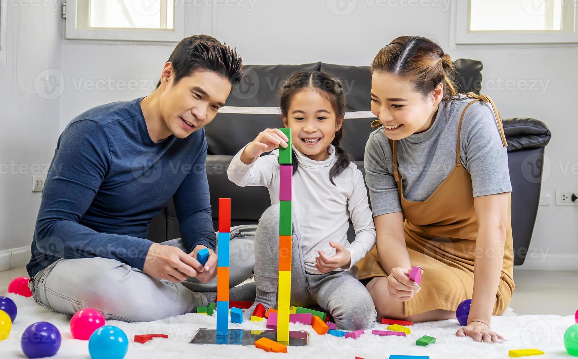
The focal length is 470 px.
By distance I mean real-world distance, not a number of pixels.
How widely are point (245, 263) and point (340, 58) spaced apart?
1543 millimetres

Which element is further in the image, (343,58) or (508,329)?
(343,58)

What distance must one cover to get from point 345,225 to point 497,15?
1.83 m

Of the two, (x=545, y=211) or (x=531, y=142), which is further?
(x=545, y=211)

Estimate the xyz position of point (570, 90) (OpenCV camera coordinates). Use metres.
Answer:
(1.44, -0.45, 2.38)

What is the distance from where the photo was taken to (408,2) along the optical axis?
2504 millimetres

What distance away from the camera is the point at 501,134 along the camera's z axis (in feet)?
3.87

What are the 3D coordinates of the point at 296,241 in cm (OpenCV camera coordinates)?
(2, 16, 117)

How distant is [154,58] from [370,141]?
169 cm

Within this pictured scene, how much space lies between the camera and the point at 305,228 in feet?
4.16

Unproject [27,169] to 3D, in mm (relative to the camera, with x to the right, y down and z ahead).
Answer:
(-1198, -48, 2137)

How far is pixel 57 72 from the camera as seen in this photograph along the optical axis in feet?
8.39

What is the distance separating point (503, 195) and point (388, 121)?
1.05ft

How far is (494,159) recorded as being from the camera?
1.11 m

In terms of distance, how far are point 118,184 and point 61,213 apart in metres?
0.16

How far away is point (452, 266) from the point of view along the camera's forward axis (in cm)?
128

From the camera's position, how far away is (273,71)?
7.71ft

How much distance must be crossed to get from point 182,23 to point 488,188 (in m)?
2.01

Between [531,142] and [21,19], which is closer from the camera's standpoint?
[531,142]

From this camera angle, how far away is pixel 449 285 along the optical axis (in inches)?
46.9

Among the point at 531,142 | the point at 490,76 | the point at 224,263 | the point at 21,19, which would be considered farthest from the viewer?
the point at 490,76

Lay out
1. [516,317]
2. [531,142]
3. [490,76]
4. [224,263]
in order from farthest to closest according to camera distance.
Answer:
1. [490,76]
2. [531,142]
3. [516,317]
4. [224,263]

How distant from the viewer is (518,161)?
1739mm
